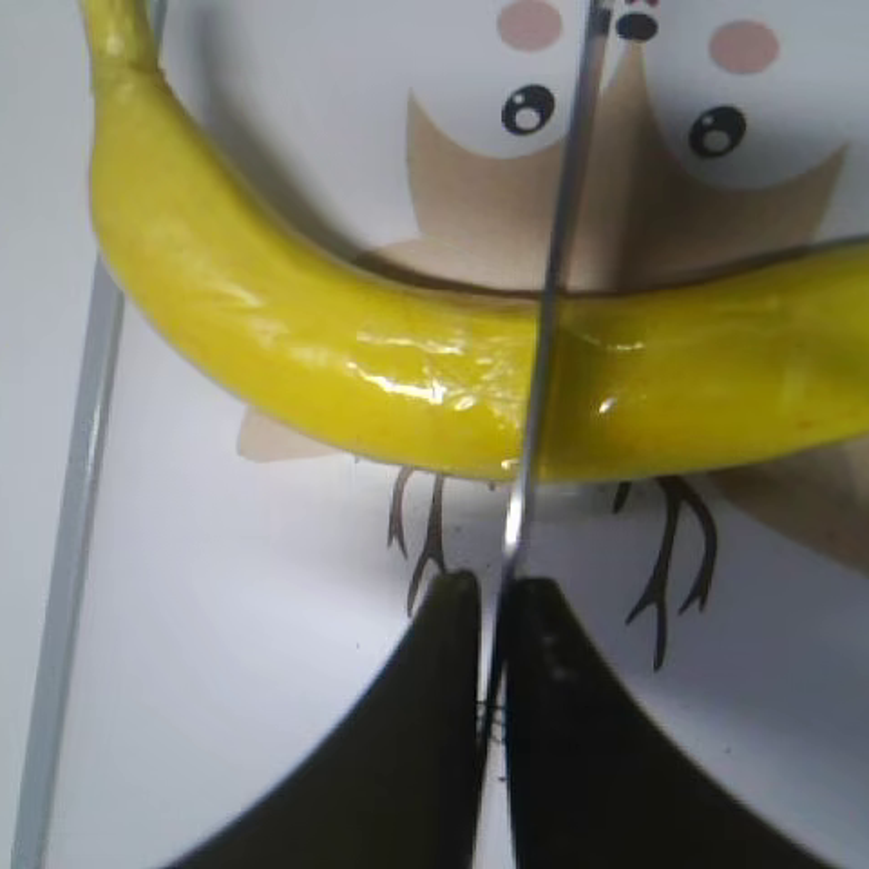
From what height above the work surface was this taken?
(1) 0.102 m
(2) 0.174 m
2
